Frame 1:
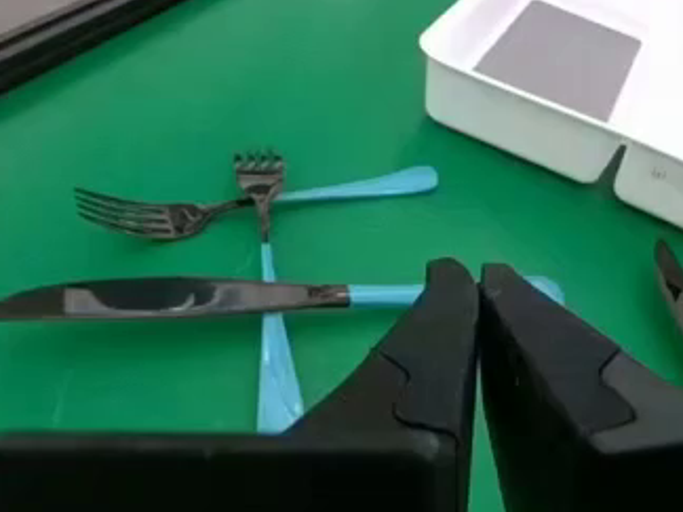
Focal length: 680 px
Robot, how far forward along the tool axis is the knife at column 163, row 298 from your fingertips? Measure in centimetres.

12.5

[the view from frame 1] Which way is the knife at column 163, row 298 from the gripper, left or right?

left

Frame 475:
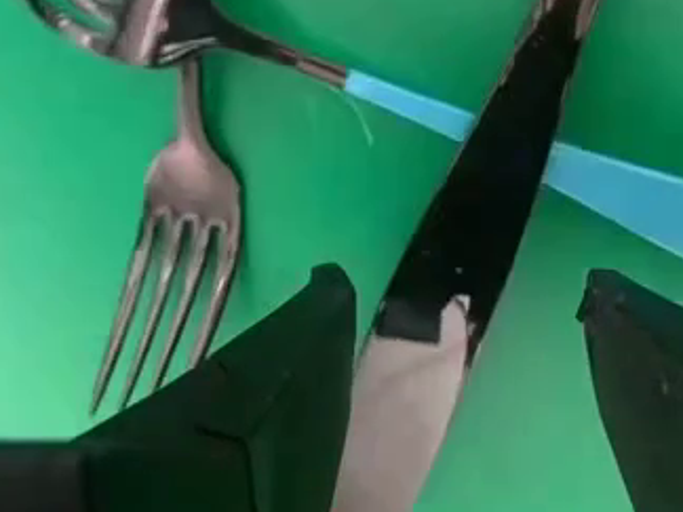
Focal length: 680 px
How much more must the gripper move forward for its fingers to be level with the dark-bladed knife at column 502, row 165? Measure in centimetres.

0.9

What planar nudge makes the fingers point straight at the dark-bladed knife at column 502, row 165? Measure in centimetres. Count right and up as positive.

0.4, 2.0

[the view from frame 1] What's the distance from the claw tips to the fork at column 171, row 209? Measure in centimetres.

22.7

